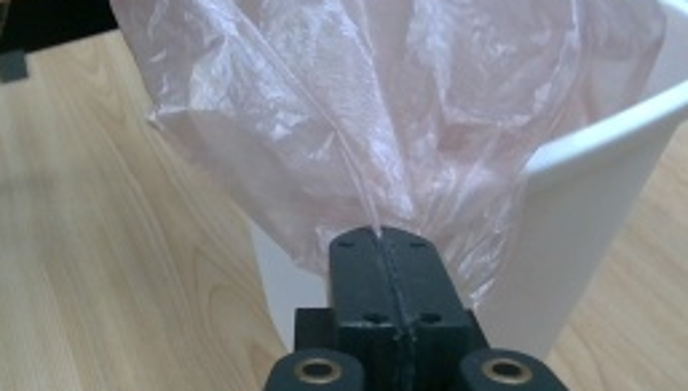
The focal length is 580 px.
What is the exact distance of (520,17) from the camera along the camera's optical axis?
14.9 cm

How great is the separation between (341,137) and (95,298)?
0.218m

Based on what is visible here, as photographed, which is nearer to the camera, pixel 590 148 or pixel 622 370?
pixel 590 148

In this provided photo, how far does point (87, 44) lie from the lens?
1.593ft

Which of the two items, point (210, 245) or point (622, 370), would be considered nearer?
point (622, 370)

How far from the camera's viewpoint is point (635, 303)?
0.283 meters

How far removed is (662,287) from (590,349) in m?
0.058

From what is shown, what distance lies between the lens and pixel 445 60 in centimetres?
14.0

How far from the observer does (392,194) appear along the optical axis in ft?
0.398

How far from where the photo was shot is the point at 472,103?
13.5 centimetres

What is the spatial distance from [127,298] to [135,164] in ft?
0.359

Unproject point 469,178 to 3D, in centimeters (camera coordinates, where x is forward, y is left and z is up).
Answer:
(12.5, -2.7, 0.3)

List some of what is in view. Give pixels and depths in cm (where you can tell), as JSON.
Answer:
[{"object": "bin", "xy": [617, 170]}, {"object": "bag", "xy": [362, 65], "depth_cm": 13.1}]

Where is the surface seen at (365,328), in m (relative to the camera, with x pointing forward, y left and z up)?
(0.078, -0.003, -0.018)

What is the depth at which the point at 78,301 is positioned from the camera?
0.287m

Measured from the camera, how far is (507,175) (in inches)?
4.89

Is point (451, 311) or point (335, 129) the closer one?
point (451, 311)

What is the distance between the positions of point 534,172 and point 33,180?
0.332 metres
